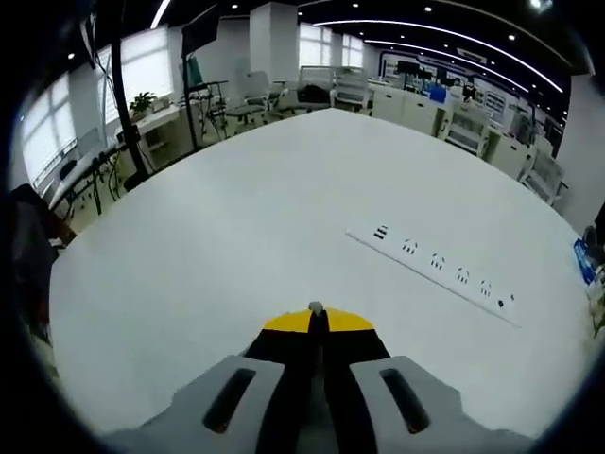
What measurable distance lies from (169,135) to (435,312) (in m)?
3.288

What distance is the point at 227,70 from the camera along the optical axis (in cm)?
298.5

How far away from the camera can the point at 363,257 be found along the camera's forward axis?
0.229m

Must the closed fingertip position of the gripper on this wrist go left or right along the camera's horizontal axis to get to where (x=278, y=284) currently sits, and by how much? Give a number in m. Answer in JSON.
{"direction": "left", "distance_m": 0.046}

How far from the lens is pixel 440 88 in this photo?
6.235 feet

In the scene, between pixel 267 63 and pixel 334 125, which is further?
pixel 267 63

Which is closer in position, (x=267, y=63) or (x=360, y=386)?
(x=360, y=386)

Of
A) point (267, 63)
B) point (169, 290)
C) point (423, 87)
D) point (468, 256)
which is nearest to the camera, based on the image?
point (169, 290)

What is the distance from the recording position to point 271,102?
2.839 metres

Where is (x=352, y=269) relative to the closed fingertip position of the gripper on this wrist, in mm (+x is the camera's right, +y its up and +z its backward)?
(34, 3, -90)

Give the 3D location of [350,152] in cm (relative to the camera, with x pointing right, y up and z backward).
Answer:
(9.0, 16.1, -44.0)

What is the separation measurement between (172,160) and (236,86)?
217.3cm

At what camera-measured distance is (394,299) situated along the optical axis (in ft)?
0.617

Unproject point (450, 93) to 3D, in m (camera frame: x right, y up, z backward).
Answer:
(1.889, 1.755, -1.790)

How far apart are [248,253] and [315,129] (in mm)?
475

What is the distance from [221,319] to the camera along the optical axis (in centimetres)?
16.9

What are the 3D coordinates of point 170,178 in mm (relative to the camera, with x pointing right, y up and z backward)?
(-324, 101, -371)

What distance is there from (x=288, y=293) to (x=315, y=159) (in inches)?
11.74

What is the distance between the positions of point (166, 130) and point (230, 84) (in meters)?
1.836

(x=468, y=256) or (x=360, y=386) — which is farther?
(x=468, y=256)

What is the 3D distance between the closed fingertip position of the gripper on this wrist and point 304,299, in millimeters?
69

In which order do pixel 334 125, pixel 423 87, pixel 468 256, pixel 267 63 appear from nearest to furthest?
1. pixel 468 256
2. pixel 334 125
3. pixel 267 63
4. pixel 423 87

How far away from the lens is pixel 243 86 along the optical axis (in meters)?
2.623

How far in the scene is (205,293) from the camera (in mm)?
188

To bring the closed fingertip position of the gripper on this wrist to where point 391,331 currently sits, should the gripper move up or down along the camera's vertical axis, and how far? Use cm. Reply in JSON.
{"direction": "down", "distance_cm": 5.1}

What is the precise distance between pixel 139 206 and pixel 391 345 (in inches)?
18.83

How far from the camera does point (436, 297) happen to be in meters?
0.184
